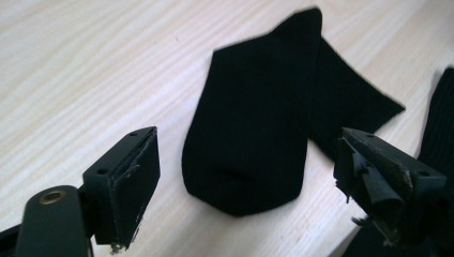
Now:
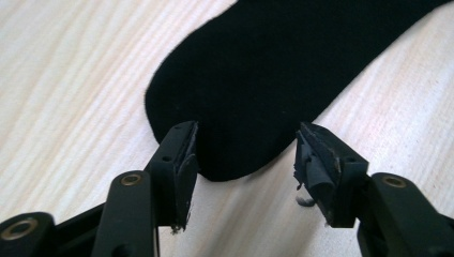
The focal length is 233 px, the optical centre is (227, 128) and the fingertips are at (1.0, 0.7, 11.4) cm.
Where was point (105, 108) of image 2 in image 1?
[77, 112]
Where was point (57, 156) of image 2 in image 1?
[25, 140]
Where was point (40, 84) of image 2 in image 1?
[29, 79]
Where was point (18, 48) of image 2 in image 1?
[21, 47]
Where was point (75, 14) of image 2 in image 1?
[77, 33]
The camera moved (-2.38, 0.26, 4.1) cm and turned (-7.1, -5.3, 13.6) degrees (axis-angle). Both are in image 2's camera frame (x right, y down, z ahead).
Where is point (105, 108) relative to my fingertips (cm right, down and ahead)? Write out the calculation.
In image 1: (77, 112)
Lens distortion: small
Corrected for the turn = (77, 112) rotated by (7.1, 5.3, -13.6) degrees = (102, 116)
Shift in y = 116 - 108 = 8 px, too small to triangulate
Depth ≈ 13.4 cm
Right of the camera = (x - centre x) × depth / focal length = (105 - 227) × 13.4 / 233 = -7.0 cm
Down from the camera = (y - centre y) × depth / focal length = (108 - 128) × 13.4 / 233 = -1.2 cm
From the fingertips = (right, down, depth) - fingertips = (-7.0, -1.2, 13.4) - (1.0, 0.7, 11.4) = (-8.0, -1.9, 2.0) cm
Is that point where the fingertips would close? no
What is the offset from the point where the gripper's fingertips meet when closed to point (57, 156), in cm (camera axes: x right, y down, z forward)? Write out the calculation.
In image 1: (25, 140)
Lens distortion: small
Corrected for the turn = (25, 140) rotated by (7.1, 5.3, -13.6) degrees = (66, 153)
Shift in x = 66 - 57 = 9 px, too small to triangulate
Depth ≈ 13.0 cm
Right of the camera = (x - centre x) × depth / focal length = (57 - 227) × 13.0 / 233 = -9.5 cm
Down from the camera = (y - centre y) × depth / focal length = (156 - 128) × 13.0 / 233 = 1.6 cm
From the fingertips = (right, down, depth) - fingertips = (-9.5, 1.6, 13.0) - (1.0, 0.7, 11.4) = (-10.5, 0.9, 1.6) cm
Is that point where the fingertips would close? no
